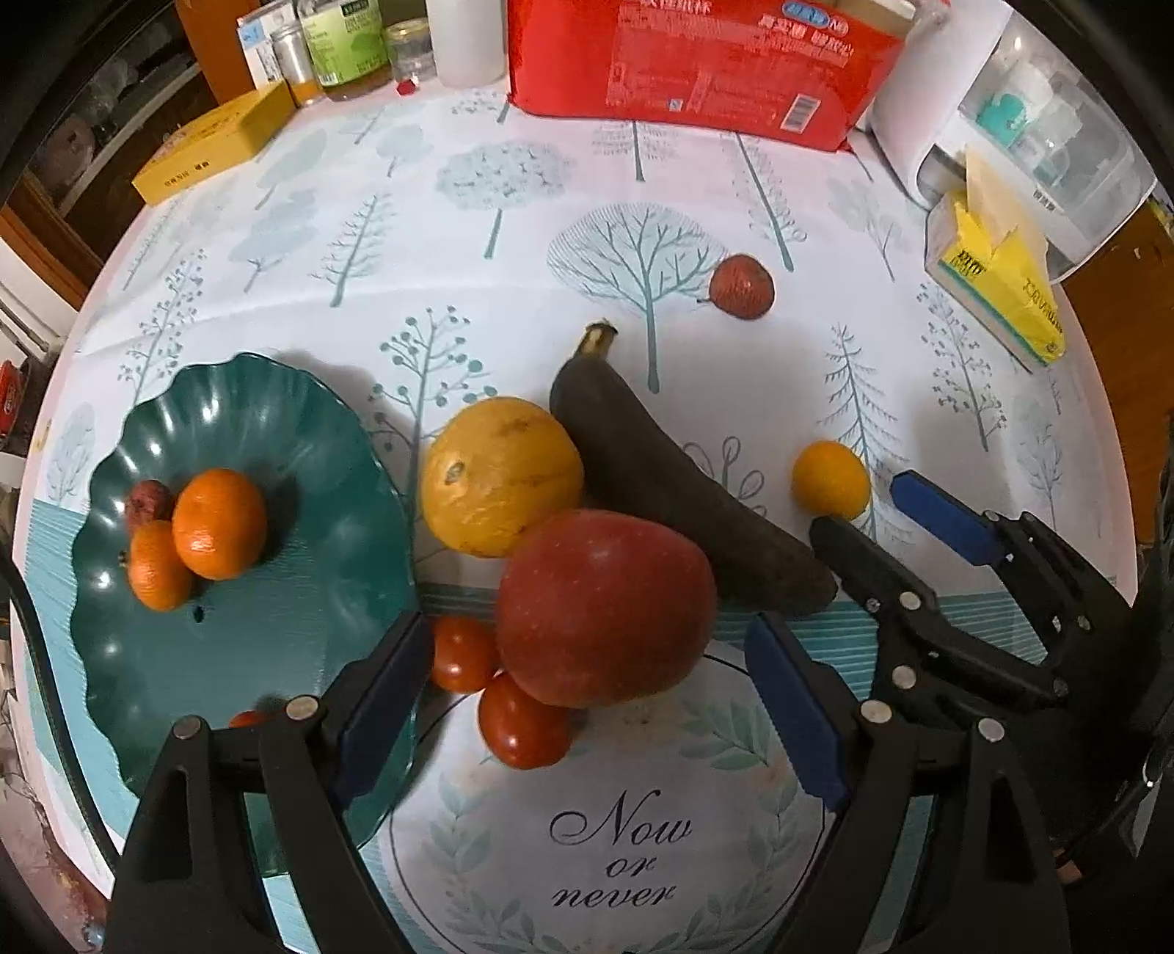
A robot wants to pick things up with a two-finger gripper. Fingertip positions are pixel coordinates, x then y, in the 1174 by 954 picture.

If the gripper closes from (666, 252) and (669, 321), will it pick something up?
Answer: No

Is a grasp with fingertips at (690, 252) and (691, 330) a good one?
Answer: No

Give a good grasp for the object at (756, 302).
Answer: [[682, 272], [792, 320]]

